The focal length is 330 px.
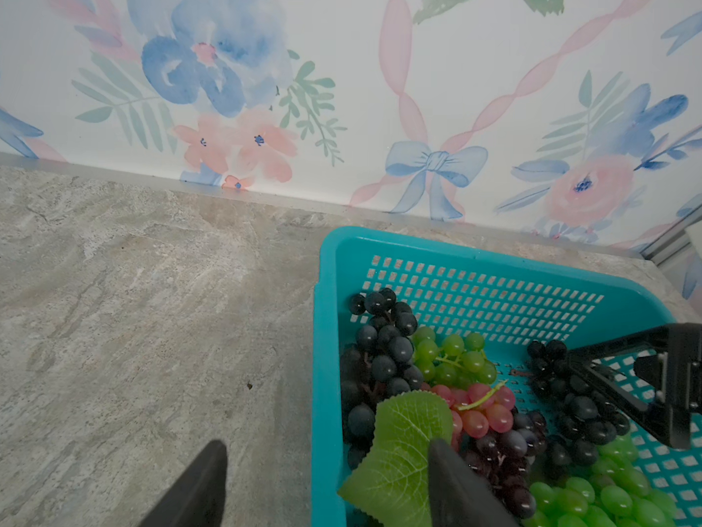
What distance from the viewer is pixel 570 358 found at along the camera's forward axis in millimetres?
265

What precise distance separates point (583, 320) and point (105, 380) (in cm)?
45.5

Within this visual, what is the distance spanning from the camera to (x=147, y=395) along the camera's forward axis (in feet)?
0.816

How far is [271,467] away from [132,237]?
25.2 cm

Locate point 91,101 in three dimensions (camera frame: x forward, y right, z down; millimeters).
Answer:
(344, -284, -166)

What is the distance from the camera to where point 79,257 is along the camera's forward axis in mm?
300

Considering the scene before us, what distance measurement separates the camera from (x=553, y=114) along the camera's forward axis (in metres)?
0.438

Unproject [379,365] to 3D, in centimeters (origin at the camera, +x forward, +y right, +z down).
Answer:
(23.8, 1.9, 6.8)

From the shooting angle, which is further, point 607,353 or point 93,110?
point 93,110

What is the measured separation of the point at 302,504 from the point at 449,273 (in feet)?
0.693

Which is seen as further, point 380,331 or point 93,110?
point 93,110

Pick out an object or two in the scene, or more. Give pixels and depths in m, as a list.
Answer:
- green leaf (395, 440): 0.174 m

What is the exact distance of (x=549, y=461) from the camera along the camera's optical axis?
29.5 cm

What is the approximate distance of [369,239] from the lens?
27.7cm

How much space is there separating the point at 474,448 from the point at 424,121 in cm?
33.6

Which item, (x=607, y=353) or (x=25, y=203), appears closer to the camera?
(x=607, y=353)

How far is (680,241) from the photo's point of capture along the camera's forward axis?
0.621 meters

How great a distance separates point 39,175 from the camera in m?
0.342
